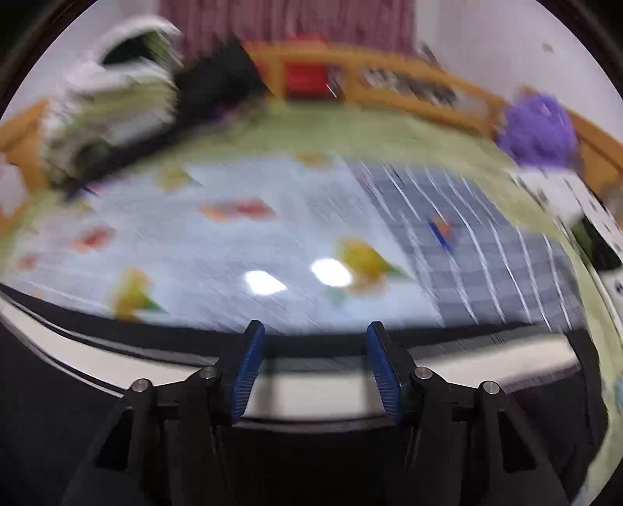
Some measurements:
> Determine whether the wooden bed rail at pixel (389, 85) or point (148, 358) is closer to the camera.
Point (148, 358)
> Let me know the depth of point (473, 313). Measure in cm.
19.5 centimeters
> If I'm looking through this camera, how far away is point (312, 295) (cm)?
20.6 centimeters
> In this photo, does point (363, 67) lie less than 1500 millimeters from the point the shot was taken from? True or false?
True
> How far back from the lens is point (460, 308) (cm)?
19.9 centimeters
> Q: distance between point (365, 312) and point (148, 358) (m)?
0.183 meters
